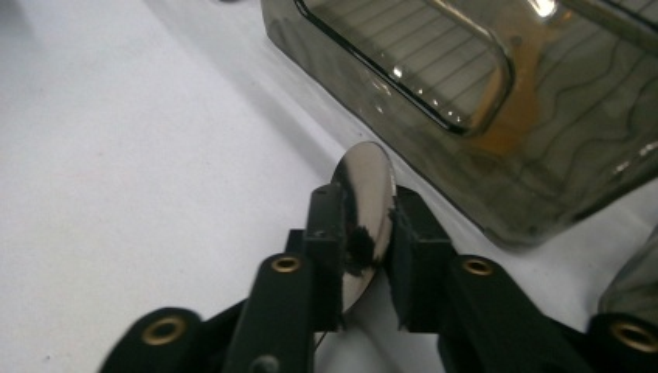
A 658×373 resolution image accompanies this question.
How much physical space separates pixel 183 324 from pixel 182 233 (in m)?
0.067

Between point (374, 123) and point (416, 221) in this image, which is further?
point (374, 123)

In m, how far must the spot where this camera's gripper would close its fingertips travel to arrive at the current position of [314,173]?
0.024

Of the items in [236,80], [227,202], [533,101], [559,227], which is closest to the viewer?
[533,101]

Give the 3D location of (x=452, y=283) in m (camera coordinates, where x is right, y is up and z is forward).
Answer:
(0.024, -0.019, 0.064)

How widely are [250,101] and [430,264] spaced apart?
4.19 inches

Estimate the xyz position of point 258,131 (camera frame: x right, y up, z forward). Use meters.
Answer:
(-0.028, 0.022, 0.137)

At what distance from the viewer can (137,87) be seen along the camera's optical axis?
0.150 meters

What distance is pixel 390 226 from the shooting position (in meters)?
0.082

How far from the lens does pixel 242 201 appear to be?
0.122 meters

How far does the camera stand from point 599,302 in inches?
4.08

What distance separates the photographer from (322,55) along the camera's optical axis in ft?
0.426

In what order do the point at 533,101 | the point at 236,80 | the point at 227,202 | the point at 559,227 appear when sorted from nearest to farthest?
the point at 533,101 < the point at 559,227 < the point at 227,202 < the point at 236,80

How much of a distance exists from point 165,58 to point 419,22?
4.96 inches

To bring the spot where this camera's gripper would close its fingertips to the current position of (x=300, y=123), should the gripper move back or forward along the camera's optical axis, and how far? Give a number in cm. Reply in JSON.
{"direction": "forward", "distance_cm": 2.7}

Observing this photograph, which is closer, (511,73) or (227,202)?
(511,73)

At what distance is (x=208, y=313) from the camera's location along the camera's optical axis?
0.103m

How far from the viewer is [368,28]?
167mm

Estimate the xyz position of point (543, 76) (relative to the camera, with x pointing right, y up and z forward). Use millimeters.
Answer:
(44, 22, 68)

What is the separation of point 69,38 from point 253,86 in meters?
0.103

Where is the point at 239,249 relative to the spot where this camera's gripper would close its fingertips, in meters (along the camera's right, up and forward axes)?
(-0.039, -0.015, 0.001)

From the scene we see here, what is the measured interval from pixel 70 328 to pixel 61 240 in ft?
0.104

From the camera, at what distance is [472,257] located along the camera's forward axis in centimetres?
6.9

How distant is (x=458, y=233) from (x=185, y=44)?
5.92 inches

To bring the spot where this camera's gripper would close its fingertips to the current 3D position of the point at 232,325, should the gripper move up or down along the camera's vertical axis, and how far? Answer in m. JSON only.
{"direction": "down", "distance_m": 0.020}

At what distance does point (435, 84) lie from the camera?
0.488 ft

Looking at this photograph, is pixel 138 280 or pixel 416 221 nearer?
pixel 416 221
